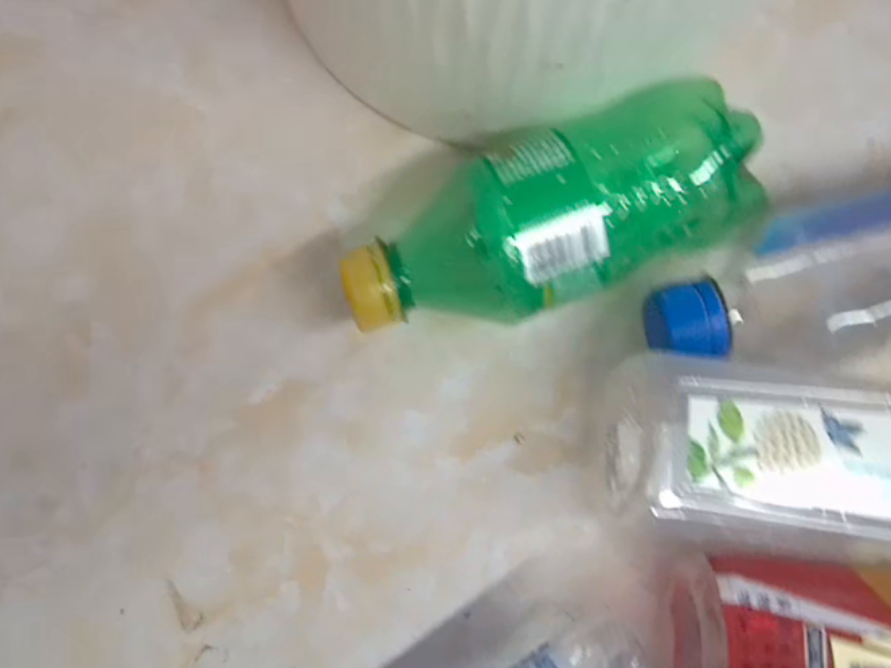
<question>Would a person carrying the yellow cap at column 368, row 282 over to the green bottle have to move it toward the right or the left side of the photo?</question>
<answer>right</answer>
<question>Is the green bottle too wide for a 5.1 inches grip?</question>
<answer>no</answer>
